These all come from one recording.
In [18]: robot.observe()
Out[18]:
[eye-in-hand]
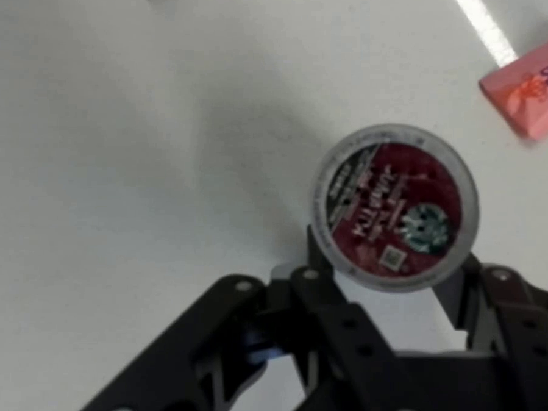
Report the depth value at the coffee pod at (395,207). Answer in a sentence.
Along the camera's viewing axis, the coffee pod at (395,207) is 12.5 cm out.
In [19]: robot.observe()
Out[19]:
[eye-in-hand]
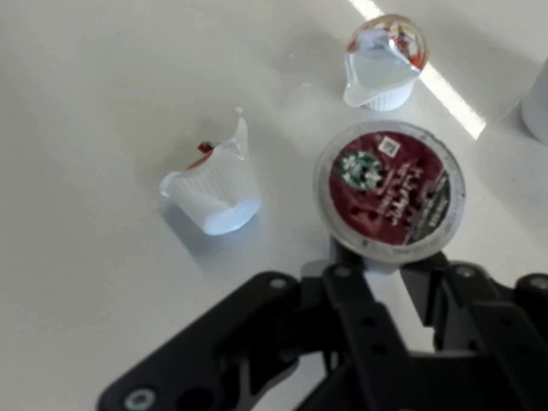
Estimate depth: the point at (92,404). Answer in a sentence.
The depth of the point at (92,404) is 18.3 cm.
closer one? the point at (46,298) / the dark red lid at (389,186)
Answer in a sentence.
Checking the point at (46,298) against the dark red lid at (389,186), the one with less depth is the dark red lid at (389,186).
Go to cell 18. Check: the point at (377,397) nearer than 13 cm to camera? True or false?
true
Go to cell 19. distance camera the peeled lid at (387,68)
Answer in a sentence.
From the lens, the peeled lid at (387,68) is about 17.9 cm away.
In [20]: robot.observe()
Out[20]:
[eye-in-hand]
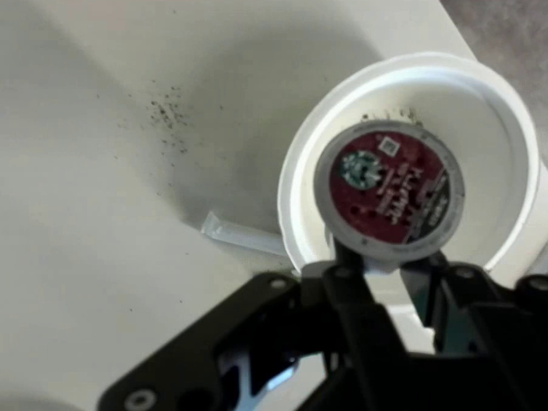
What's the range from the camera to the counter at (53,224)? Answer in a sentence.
In this image, the depth of the counter at (53,224) is roughly 27.9 cm.
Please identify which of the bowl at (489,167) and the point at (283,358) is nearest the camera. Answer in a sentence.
Of the bowl at (489,167) and the point at (283,358), the one in front from the camera's view is the point at (283,358).
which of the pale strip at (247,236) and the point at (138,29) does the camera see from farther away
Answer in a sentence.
Out of the pale strip at (247,236) and the point at (138,29), the one further from the camera is the pale strip at (247,236).
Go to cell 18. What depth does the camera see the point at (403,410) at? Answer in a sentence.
Along the camera's viewing axis, the point at (403,410) is 7.0 cm out.
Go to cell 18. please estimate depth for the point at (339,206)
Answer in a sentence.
The camera is separated from the point at (339,206) by 12.8 cm.
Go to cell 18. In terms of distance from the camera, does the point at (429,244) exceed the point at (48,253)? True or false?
false
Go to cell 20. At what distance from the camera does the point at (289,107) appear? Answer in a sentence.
From the lens, the point at (289,107) is about 27.5 cm away.
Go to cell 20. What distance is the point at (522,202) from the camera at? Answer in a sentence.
The depth of the point at (522,202) is 26.2 cm.
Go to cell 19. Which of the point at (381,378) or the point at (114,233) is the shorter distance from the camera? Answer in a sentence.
The nearer to the camera, of the point at (381,378) and the point at (114,233), is the point at (381,378).
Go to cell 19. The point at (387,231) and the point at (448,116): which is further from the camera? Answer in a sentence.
When the point at (387,231) and the point at (448,116) are compared by camera distance, the farther is the point at (448,116).
